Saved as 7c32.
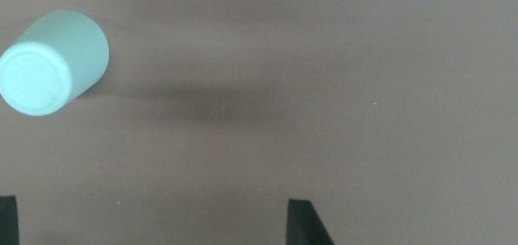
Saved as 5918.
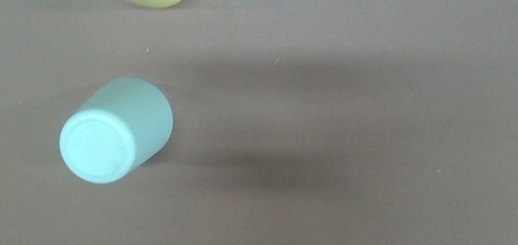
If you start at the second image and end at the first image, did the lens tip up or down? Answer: down
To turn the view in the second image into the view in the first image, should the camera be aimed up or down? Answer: down
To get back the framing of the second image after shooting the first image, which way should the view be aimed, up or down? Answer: up
